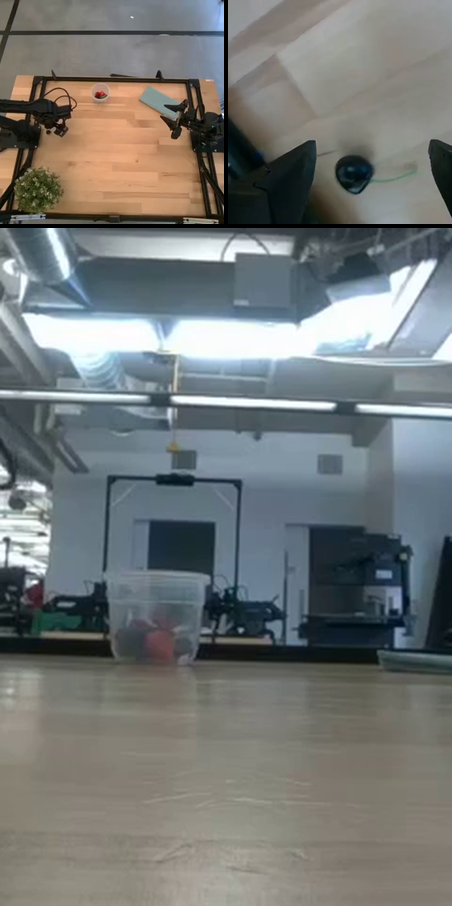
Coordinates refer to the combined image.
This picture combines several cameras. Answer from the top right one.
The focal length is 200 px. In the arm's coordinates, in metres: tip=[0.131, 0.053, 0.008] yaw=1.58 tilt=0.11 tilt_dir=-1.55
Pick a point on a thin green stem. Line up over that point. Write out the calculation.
Thin green stem: pixel (394, 178)
Going straight down, the gripper lands at: (368, 130)
Gap right in the image: about 0.020 m
Gap up in the image: about -0.038 m
Image right, in the arm's axes = (cos(yaw), sin(yaw)) = (cos(1.58), sin(1.58)) = (-0.009, 1.000)
Image up, in the arm's axes = (-sin(yaw), cos(yaw)) = (-1.000, -0.009)
Move = gap right * image right + gap up * image up = 0.020 * (-0.009, 1.000) + (-0.038) * (-1.000, -0.009) = (0.038, 0.020) m
Target = tip + move = (0.131, 0.053) + (0.038, 0.020) = (0.169, 0.073) m
Distance to move = sqrt(0.038^2 + 0.020^2) = 0.043 m
Lined up to begin with (within 0.02 m)? 0.043 >= 0.02, so no
